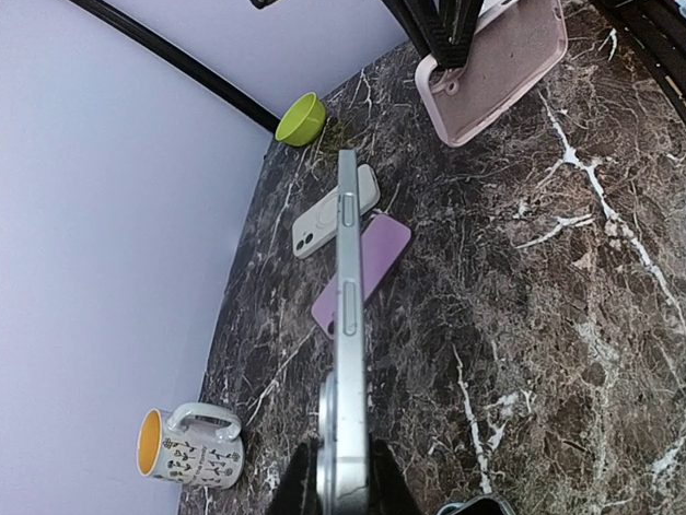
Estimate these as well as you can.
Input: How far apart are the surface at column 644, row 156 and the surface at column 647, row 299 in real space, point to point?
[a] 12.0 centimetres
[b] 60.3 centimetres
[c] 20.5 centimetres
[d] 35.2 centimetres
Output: [a] 12.0 centimetres
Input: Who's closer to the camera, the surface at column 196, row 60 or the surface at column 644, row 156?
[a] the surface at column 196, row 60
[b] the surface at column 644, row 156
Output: [b] the surface at column 644, row 156
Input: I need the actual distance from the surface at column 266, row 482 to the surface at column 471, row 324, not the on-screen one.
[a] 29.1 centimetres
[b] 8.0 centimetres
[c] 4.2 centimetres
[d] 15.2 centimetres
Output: [a] 29.1 centimetres
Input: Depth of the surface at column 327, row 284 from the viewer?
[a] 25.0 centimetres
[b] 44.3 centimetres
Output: [b] 44.3 centimetres
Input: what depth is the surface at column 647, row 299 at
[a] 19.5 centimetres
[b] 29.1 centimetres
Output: [a] 19.5 centimetres
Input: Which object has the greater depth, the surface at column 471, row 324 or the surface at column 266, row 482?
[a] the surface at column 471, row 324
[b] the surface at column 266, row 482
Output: [b] the surface at column 266, row 482
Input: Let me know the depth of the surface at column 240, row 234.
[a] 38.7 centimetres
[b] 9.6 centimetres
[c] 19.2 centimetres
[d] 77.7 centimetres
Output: [d] 77.7 centimetres
